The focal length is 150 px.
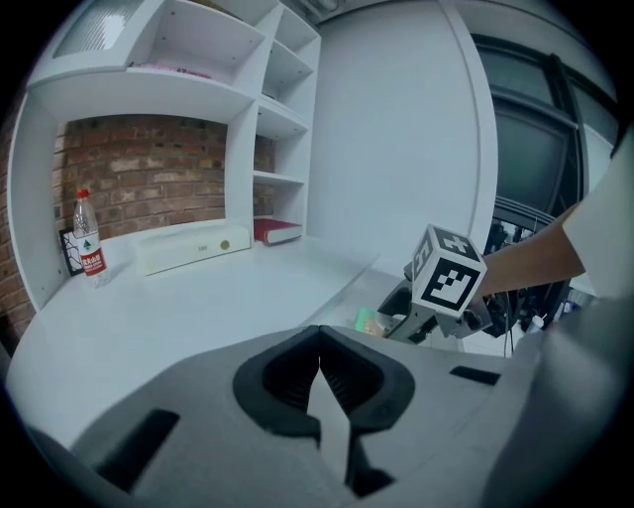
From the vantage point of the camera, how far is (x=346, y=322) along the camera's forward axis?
0.360 meters

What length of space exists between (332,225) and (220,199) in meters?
0.654

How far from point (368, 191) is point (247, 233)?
2.140 feet

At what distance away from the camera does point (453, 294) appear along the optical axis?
118 millimetres

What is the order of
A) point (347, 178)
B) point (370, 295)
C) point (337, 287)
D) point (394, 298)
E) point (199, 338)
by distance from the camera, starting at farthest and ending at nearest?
1. point (347, 178)
2. point (370, 295)
3. point (337, 287)
4. point (394, 298)
5. point (199, 338)

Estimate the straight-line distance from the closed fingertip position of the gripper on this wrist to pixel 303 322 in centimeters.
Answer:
10.7

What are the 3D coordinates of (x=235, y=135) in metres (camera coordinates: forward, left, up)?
(0.437, 0.307, 0.448)

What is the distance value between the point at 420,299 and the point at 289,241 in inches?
20.61

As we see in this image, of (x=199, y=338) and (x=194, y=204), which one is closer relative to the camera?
(x=199, y=338)

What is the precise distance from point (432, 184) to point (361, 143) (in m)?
0.439

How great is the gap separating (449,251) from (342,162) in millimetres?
877

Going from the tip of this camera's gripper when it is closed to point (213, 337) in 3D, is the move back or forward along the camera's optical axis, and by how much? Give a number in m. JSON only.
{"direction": "forward", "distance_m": 0.042}

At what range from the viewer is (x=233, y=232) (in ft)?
1.391

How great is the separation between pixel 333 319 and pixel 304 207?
1.631ft

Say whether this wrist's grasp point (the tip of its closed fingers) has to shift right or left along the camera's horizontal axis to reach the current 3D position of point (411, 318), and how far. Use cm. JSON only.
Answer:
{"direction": "right", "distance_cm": 11.0}

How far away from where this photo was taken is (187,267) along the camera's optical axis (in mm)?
314

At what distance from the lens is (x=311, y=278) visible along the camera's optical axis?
327mm

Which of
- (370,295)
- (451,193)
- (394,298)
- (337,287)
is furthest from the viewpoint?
(451,193)

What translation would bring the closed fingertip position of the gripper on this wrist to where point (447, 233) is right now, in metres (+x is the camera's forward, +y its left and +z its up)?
(0.032, -0.146, 0.077)

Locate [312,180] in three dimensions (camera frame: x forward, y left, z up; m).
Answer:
(0.958, 0.027, 0.501)

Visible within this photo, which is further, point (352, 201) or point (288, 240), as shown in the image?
point (352, 201)

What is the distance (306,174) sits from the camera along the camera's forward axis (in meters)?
0.626

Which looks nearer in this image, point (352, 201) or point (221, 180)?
point (221, 180)

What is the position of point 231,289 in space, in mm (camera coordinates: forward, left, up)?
(259, 162, -68)

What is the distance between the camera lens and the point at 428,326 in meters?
0.155

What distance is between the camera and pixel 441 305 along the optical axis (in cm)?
12.8

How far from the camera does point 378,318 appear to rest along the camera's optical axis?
24.8 centimetres
